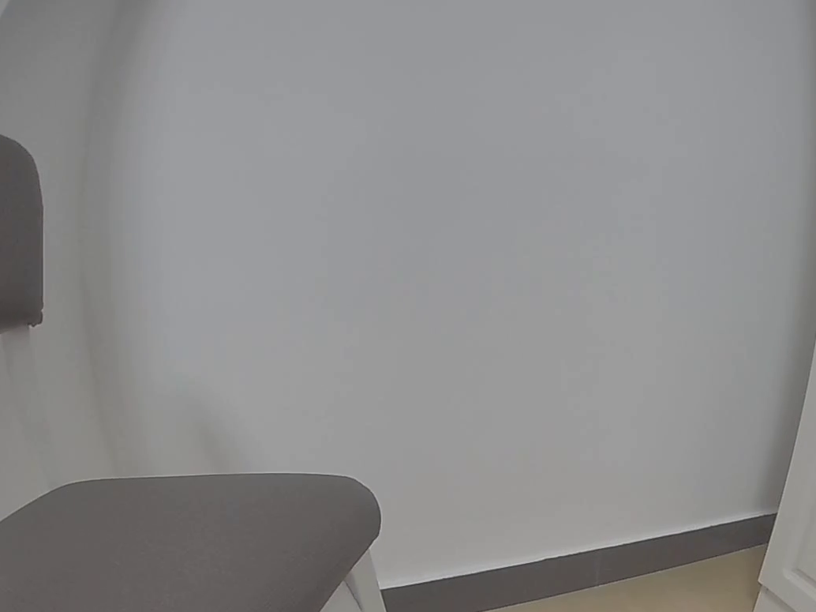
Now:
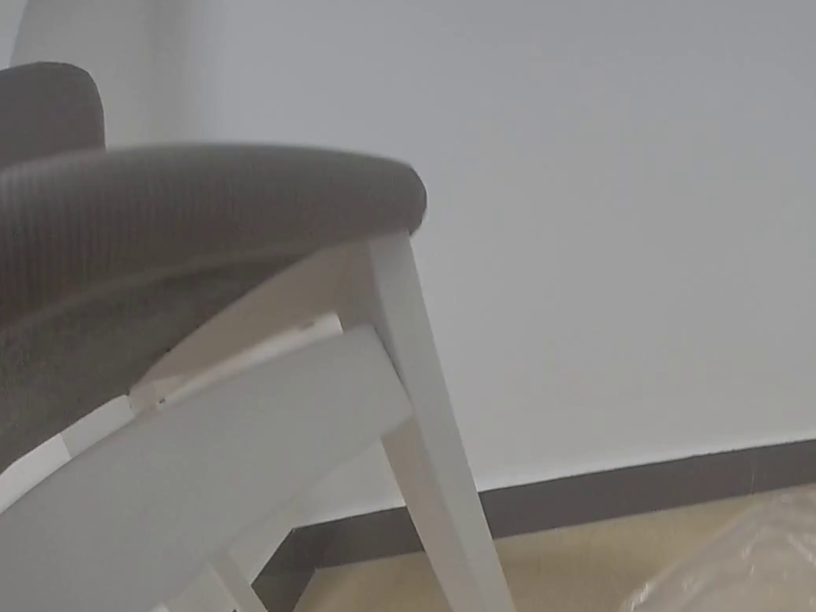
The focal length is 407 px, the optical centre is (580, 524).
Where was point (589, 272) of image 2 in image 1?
[464, 415]
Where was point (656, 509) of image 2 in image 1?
[515, 603]
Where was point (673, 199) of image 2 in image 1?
[538, 356]
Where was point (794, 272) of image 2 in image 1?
[633, 413]
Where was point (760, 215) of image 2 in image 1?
[608, 369]
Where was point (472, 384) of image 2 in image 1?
hidden
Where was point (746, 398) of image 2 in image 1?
[590, 512]
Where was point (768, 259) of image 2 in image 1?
[612, 403]
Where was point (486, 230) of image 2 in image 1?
[379, 373]
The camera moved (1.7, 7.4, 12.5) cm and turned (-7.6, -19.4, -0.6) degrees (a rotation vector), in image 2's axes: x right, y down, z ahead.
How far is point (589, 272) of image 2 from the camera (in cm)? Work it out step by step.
Same point in image 1: (464, 415)
Lens distortion: too large to triangulate
Estimated depth ≈ 47.0 cm
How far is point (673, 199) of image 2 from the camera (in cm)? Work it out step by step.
Same point in image 1: (538, 356)
Lens distortion: too large to triangulate
Estimated depth ≈ 42.3 cm
